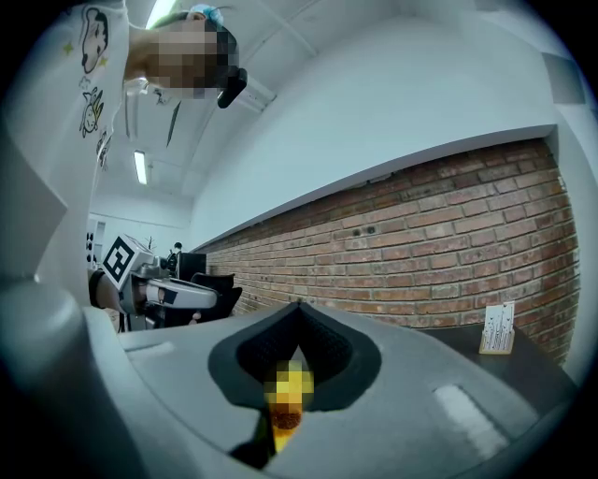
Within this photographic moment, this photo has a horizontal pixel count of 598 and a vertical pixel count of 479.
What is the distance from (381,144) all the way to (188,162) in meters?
3.345

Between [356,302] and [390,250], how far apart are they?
0.935ft

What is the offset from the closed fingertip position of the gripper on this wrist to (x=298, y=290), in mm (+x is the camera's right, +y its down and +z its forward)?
(3, 284, 731)

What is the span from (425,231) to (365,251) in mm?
266

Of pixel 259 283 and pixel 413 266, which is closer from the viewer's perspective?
pixel 413 266

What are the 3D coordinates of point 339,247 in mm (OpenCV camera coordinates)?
(204, 58, 695)

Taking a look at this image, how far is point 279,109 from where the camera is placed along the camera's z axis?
103.6 cm

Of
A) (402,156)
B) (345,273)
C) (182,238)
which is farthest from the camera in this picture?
(182,238)

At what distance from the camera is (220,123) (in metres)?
1.625

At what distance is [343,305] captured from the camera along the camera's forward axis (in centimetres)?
63.9

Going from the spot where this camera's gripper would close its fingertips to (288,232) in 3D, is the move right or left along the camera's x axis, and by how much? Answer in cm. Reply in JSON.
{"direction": "left", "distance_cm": 6.7}

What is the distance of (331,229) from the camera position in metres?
0.739

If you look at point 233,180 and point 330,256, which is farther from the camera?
point 233,180

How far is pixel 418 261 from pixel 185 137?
3.223 meters

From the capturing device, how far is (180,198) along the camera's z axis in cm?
317.7

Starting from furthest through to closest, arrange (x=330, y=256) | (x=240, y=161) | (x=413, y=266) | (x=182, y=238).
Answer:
(x=182, y=238)
(x=240, y=161)
(x=330, y=256)
(x=413, y=266)

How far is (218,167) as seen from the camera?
203.6 centimetres

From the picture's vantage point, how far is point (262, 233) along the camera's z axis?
3.798 feet

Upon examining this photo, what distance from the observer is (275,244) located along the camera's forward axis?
103.1 cm

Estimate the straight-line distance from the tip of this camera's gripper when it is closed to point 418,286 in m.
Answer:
0.599

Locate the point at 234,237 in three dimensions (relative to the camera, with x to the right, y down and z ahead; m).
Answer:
(-0.748, 0.014, 1.537)

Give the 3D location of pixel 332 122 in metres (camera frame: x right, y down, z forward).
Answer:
(0.181, -0.625, 0.642)

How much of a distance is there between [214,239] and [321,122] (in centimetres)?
184.0

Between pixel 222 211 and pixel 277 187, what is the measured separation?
100.2 cm

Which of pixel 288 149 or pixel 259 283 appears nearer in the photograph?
pixel 288 149

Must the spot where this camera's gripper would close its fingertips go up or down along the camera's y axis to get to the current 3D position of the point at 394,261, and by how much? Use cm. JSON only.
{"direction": "down", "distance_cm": 5.3}

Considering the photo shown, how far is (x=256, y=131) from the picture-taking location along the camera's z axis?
1.258m
